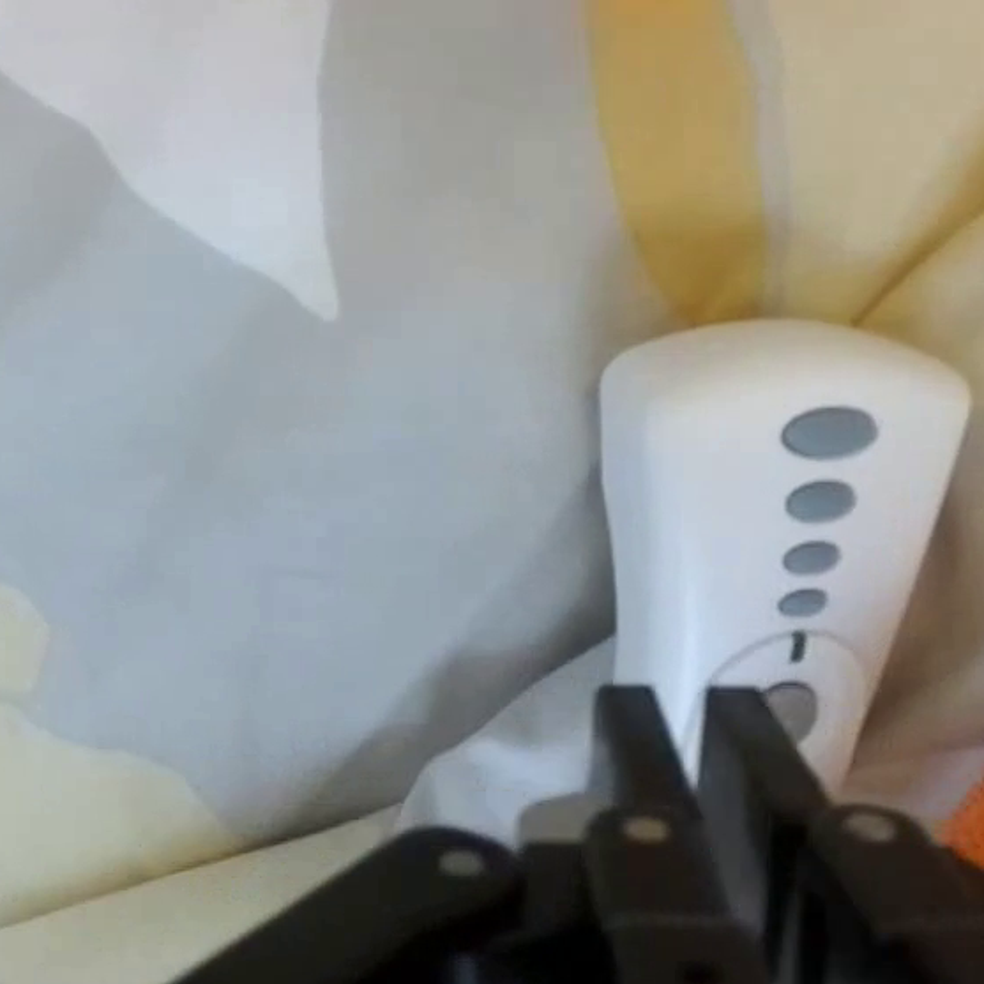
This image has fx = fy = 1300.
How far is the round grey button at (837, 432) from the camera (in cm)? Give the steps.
Physical span: about 1.5 cm
Endpoints: (783, 432), (877, 432)
Span in pixels = 877 - 783 = 94 px
Distance = focal length * physical span / span in pixels = 1300 * 1.5 / 94 = 20.7 cm
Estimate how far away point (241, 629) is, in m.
0.271
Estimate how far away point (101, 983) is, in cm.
29.2
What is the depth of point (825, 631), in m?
0.214
